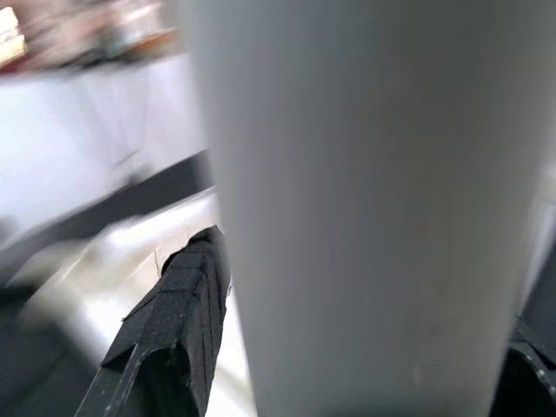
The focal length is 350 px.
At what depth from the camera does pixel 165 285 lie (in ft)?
0.242

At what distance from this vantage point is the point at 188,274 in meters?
0.076

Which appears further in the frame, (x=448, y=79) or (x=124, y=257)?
(x=124, y=257)

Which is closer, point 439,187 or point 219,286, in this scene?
point 439,187

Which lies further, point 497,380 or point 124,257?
point 124,257

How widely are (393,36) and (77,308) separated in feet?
1.175

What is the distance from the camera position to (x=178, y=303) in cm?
6.9

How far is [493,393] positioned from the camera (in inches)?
2.50

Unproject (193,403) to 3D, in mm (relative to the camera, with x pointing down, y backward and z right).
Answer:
(36, -64, -16)

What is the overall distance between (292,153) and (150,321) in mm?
44

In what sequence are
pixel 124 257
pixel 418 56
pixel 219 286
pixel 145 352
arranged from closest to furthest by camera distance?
pixel 418 56
pixel 145 352
pixel 219 286
pixel 124 257

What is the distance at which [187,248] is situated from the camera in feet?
0.298

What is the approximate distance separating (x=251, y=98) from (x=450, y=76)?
23 millimetres

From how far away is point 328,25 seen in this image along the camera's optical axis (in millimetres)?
37

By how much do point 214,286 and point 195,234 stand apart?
0.022 m

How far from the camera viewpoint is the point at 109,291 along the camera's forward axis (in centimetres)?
32.5

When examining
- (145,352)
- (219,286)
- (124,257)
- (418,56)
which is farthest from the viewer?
(124,257)

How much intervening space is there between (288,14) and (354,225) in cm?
2.7

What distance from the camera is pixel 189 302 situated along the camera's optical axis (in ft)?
0.225

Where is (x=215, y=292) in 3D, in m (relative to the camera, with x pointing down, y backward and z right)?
(0.021, -0.083, -0.015)

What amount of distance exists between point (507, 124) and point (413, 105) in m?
0.013

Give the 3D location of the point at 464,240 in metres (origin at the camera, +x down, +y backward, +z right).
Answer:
(0.005, -0.049, 0.026)

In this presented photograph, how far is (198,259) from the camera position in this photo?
0.270 ft
